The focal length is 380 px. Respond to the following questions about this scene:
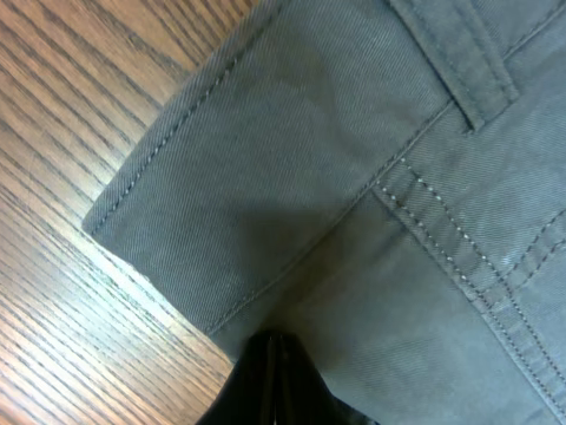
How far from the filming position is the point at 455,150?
0.116m

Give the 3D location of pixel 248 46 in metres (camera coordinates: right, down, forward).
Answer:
(-0.010, -0.046, 0.106)

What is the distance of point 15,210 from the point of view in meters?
0.137

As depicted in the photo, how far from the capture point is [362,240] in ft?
0.398

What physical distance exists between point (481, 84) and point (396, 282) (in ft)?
0.212

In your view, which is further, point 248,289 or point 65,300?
point 65,300

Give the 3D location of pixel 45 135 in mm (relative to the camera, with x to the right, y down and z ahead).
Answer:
(-79, -26, 125)

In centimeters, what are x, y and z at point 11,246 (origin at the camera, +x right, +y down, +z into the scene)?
(-10.3, 1.3, 14.3)

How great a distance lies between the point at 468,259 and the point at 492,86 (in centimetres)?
5.4

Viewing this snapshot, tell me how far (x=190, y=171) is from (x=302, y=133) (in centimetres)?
3.4

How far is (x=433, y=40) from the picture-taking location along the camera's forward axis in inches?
4.16

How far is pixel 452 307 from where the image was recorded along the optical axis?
0.421ft

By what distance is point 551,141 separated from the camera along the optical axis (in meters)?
0.117

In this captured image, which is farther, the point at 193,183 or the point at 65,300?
the point at 65,300

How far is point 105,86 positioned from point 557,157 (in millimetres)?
142

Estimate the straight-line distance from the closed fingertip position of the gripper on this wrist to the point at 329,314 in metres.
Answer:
0.036

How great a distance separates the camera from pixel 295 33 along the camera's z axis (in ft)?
0.342

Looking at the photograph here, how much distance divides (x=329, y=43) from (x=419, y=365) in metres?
0.108

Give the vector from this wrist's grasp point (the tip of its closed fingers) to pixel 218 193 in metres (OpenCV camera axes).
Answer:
(-0.017, -0.040, 0.019)

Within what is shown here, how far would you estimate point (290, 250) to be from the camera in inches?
4.77

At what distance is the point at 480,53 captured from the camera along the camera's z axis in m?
0.108

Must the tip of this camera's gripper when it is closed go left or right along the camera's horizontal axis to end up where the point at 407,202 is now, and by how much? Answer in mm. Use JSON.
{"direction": "right", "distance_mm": 41}

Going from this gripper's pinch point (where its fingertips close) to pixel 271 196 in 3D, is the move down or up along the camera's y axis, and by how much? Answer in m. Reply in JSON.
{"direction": "up", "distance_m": 0.039}

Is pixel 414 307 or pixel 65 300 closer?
pixel 414 307
